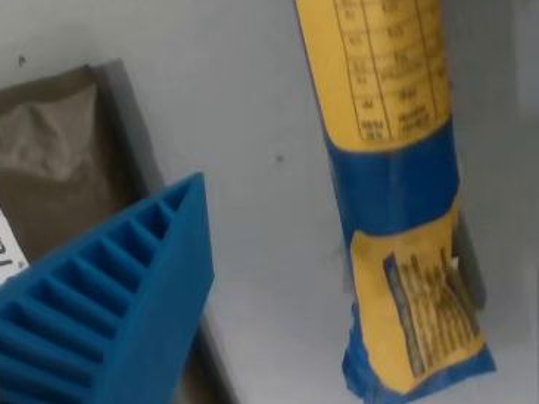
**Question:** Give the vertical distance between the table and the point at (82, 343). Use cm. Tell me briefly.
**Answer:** The point at (82, 343) is 13.2 cm above the table.

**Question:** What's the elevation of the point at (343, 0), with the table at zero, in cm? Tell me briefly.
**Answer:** Relative to the table, the height of the point at (343, 0) is 3.4 cm.

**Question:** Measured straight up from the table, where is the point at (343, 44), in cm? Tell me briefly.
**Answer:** Measured up from the table, the point at (343, 44) is at 3.3 cm.

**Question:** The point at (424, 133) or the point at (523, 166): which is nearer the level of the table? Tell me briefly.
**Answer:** Of the point at (424, 133) and the point at (523, 166), the point at (523, 166) is lower.

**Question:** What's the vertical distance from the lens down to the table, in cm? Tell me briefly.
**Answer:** The camera is 22.3 cm above the table.

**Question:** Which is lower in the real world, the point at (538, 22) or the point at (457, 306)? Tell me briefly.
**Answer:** Of the point at (538, 22) and the point at (457, 306), the point at (538, 22) is lower.

